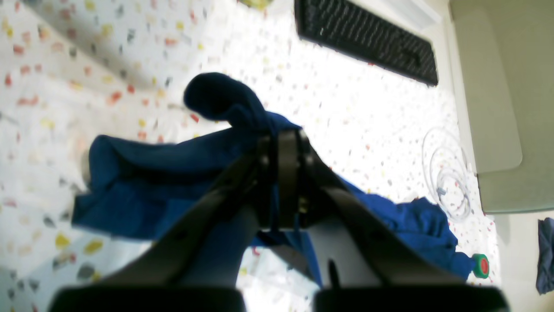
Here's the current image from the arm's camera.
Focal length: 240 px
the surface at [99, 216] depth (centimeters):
22.1
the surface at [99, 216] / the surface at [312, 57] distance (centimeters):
39.0
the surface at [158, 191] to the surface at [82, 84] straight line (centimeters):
15.0
